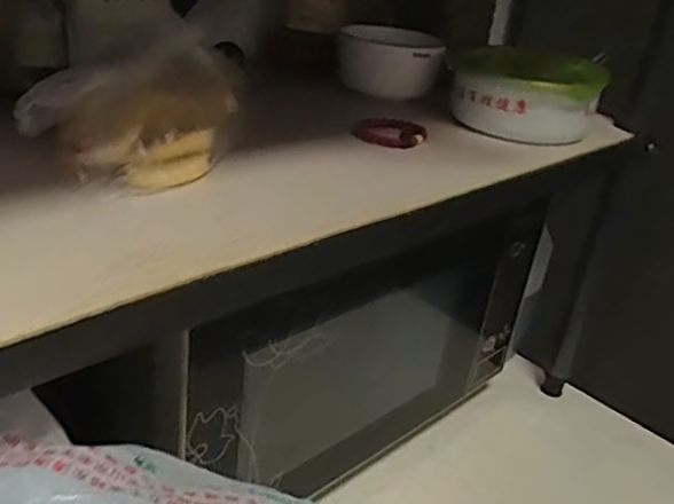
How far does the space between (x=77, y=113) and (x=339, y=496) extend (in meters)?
0.43

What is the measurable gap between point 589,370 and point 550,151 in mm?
651

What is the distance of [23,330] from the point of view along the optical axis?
29.9 centimetres

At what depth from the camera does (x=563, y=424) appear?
82.3 cm

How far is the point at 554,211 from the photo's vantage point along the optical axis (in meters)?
0.76

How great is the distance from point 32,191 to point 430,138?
323 mm

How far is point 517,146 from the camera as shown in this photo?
1.982 ft

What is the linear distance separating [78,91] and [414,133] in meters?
0.27

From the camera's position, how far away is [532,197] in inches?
24.18

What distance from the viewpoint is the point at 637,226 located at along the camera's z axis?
814mm

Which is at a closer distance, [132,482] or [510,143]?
[132,482]

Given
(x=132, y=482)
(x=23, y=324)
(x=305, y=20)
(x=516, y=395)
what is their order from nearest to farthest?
(x=23, y=324), (x=132, y=482), (x=305, y=20), (x=516, y=395)

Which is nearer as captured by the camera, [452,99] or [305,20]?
[452,99]

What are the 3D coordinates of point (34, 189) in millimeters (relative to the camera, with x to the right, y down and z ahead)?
(-183, -38, 423)

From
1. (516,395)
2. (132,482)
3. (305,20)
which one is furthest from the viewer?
(516,395)

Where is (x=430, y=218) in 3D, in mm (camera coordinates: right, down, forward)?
(73, -27, 549)

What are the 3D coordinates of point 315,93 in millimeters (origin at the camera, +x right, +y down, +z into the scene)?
(-21, -156, 688)

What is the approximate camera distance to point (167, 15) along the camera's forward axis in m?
0.70

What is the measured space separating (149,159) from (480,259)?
1.248 feet

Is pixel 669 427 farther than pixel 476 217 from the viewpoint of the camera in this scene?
Yes

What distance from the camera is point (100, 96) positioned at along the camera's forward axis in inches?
17.24

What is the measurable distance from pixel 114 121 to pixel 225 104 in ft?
0.32

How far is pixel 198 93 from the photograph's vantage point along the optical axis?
1.546ft
